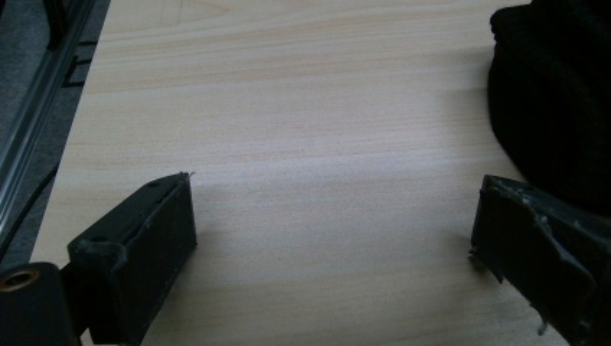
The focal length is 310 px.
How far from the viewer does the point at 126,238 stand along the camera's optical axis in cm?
6.1

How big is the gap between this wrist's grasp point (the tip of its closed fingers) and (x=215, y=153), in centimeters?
4.5

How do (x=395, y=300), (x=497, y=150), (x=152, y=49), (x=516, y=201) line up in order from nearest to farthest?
1. (x=516, y=201)
2. (x=395, y=300)
3. (x=497, y=150)
4. (x=152, y=49)

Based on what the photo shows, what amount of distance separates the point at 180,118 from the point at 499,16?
125 millimetres

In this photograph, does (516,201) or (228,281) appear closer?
(516,201)

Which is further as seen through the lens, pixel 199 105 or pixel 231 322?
pixel 199 105

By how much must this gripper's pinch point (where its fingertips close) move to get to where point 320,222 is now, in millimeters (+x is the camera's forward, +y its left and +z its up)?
(-11, 5, -9)

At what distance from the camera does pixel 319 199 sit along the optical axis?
0.11m

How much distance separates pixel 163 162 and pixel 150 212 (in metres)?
0.05

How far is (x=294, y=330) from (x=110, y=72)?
12.9cm

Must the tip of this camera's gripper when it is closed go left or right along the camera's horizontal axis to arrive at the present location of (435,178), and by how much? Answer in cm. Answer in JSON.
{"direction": "right", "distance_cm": 3.6}

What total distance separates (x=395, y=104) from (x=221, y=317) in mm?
99

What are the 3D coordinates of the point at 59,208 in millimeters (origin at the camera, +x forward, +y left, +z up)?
(106, 84, -12)

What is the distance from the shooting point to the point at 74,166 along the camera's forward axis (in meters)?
0.11

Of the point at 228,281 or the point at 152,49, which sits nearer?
the point at 228,281

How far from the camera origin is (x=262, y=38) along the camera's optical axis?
14.5 centimetres

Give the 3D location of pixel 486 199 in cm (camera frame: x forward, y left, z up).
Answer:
(8.1, -4.7, -0.7)

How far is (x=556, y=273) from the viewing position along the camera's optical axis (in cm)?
6.1

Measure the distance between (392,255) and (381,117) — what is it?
0.05 meters

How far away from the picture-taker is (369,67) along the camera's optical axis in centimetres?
13.6

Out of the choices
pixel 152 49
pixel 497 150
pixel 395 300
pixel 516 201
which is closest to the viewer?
pixel 516 201

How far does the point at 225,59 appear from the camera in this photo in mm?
138

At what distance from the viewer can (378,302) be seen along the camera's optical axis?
91 millimetres

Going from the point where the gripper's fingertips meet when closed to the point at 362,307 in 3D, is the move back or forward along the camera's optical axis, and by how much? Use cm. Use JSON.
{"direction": "back", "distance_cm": 2.3}

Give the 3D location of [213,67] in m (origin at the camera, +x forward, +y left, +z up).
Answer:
(0.136, 0.040, 0.046)

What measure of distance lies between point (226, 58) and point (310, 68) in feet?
0.12

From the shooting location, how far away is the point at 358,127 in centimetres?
12.0
